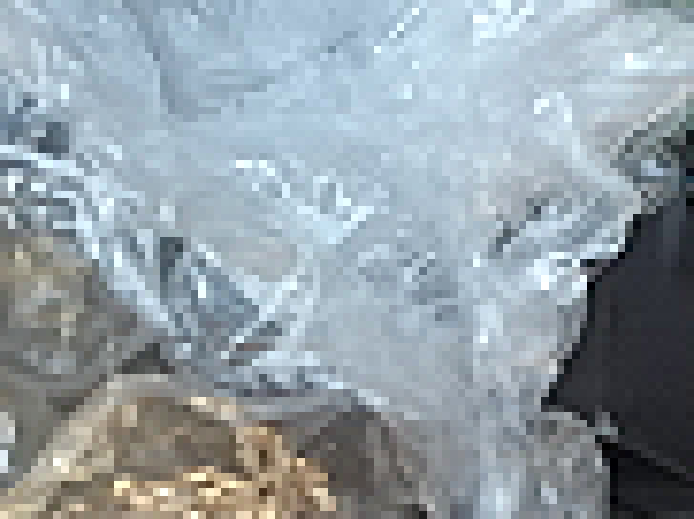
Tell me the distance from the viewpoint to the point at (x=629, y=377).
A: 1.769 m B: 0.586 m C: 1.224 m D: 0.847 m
B
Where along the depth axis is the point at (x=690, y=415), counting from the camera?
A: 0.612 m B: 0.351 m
A
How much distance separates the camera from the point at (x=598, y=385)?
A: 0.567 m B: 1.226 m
A
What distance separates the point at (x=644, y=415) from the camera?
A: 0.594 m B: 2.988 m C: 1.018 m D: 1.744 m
A
